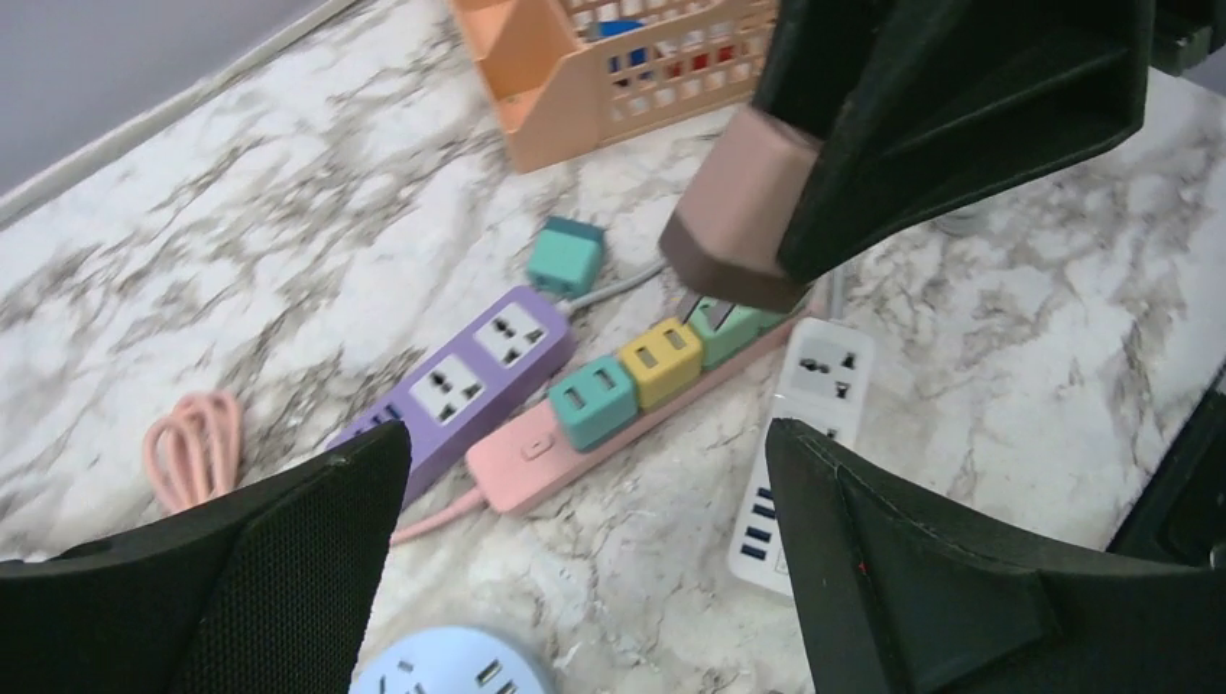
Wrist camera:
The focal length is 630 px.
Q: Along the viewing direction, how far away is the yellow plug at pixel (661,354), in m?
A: 0.321 m
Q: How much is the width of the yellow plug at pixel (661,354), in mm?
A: 39 mm
